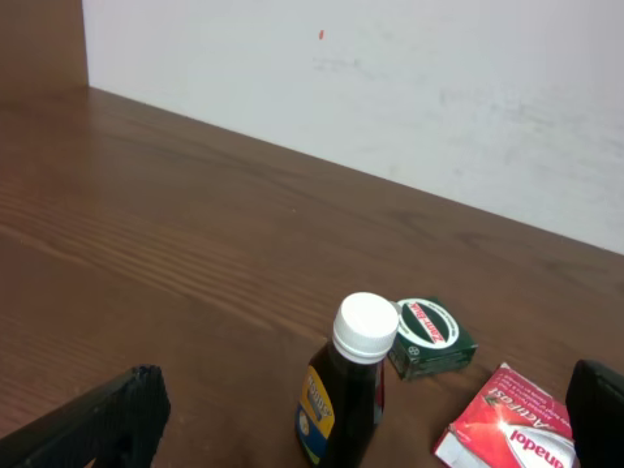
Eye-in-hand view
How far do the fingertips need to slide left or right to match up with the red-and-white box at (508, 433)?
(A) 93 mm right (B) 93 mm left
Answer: (A) 93 mm right
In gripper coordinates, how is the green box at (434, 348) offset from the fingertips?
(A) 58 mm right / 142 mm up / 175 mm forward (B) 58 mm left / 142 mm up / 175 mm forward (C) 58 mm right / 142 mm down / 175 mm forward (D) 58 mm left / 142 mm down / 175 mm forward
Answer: (C) 58 mm right / 142 mm down / 175 mm forward
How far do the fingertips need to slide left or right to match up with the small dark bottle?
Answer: 7 mm left.
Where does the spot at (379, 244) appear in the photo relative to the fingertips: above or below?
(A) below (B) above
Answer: (B) above
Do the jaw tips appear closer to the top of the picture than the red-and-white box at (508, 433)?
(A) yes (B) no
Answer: (A) yes
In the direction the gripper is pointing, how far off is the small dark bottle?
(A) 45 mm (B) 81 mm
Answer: (B) 81 mm
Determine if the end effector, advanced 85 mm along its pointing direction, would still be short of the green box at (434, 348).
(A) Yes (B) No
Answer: (A) Yes
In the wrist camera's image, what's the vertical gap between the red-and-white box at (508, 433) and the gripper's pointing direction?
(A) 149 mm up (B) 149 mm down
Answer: (B) 149 mm down
